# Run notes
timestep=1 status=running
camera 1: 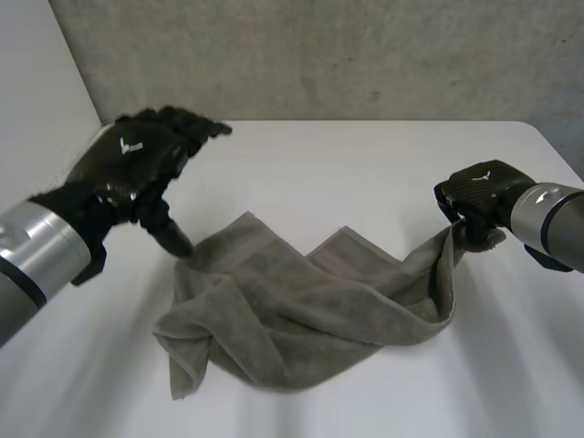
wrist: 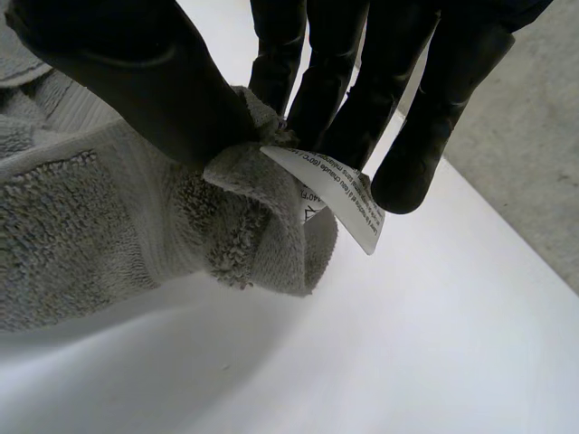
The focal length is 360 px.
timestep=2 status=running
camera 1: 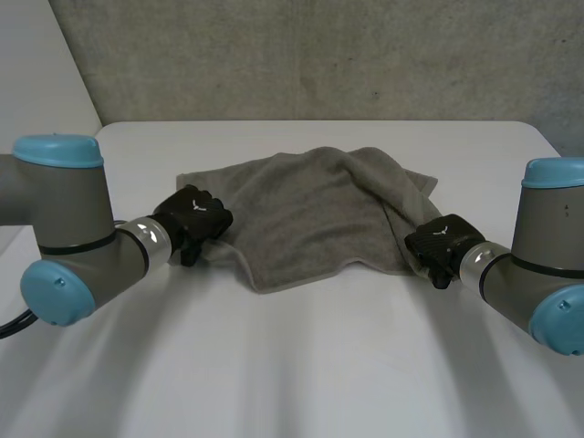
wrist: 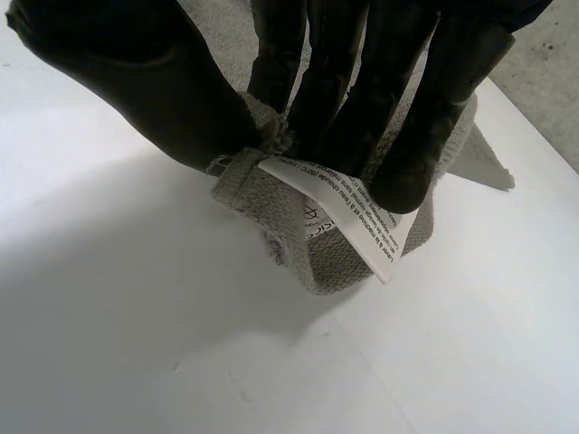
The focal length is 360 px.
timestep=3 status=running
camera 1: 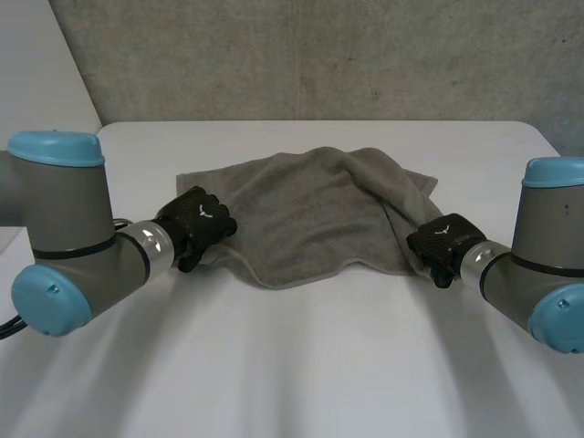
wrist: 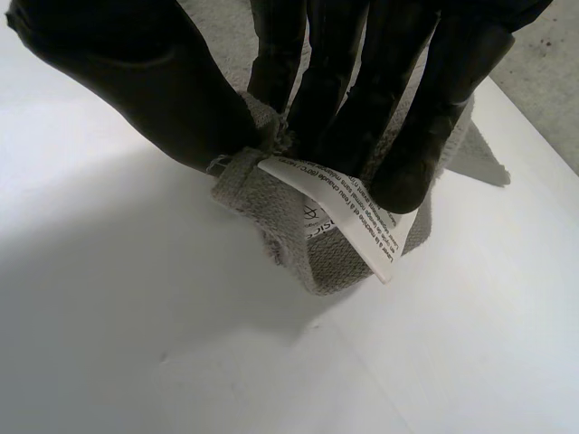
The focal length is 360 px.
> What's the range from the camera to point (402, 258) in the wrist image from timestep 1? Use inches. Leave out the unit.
14.8
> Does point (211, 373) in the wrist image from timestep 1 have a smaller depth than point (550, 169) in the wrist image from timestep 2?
yes
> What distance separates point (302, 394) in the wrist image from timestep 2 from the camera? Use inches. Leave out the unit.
5.2
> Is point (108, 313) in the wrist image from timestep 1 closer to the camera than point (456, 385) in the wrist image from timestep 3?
no
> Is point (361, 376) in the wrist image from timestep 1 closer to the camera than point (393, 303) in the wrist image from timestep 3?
no
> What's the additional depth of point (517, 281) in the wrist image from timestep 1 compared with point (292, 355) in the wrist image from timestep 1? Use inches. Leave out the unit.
9.3
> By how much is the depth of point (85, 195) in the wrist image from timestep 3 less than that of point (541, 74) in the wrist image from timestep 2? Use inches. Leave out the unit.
15.0
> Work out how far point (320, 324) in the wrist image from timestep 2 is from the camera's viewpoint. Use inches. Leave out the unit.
6.0
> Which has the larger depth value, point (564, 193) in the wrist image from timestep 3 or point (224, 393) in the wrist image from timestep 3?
point (564, 193) in the wrist image from timestep 3
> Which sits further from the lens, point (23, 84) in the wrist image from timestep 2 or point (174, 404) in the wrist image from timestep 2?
point (23, 84) in the wrist image from timestep 2
